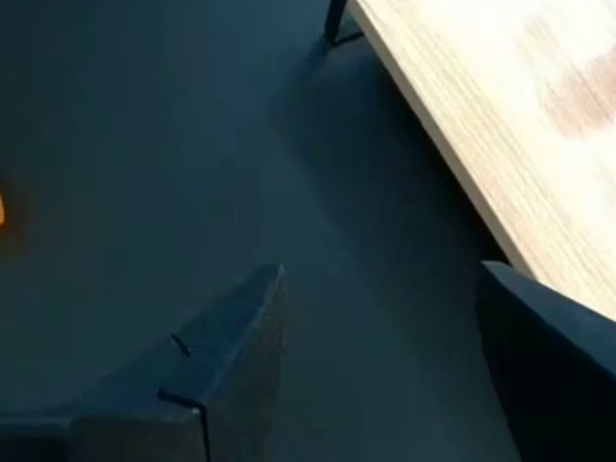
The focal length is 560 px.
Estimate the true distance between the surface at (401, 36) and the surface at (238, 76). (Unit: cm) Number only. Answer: 9.3
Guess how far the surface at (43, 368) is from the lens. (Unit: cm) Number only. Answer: 25.5
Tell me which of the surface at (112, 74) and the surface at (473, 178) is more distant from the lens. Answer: surface at (112, 74)
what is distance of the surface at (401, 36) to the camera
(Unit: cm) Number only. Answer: 27.3
